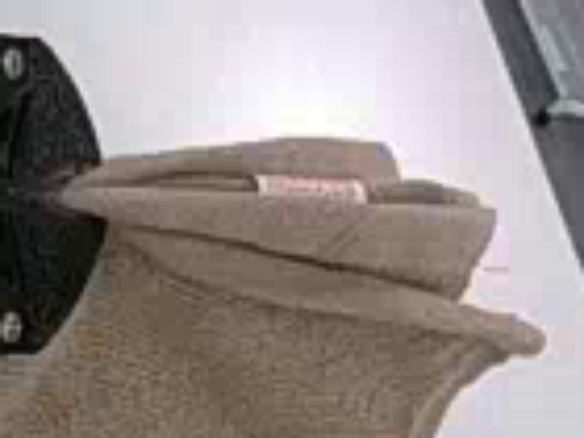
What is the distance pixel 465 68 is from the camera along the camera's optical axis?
54.7 centimetres

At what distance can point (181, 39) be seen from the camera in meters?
0.44

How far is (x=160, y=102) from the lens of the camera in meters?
0.41

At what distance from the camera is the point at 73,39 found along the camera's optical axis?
1.330ft

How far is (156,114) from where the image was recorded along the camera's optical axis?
15.95 inches

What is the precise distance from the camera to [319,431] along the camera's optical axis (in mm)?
310

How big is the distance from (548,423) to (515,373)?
0.091 feet

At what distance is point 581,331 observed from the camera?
467 mm

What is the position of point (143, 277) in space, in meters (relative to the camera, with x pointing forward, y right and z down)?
(0.301, -0.046, 0.019)

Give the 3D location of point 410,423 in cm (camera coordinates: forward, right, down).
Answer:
(31.3, 4.2, 7.1)

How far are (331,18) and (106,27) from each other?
141mm

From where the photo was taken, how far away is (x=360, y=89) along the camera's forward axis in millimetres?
487
